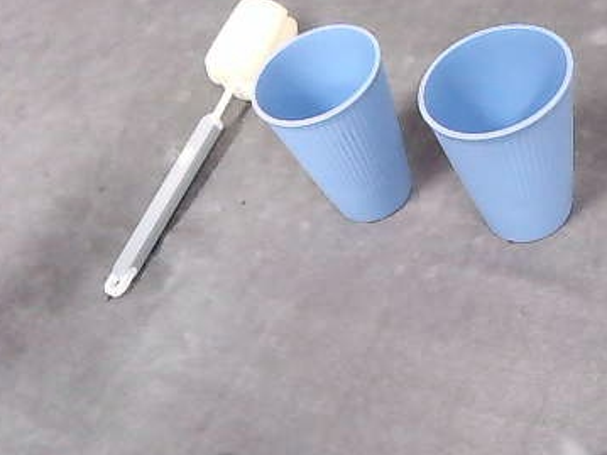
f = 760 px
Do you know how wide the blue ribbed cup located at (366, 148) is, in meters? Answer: That'd be about 0.07 m.
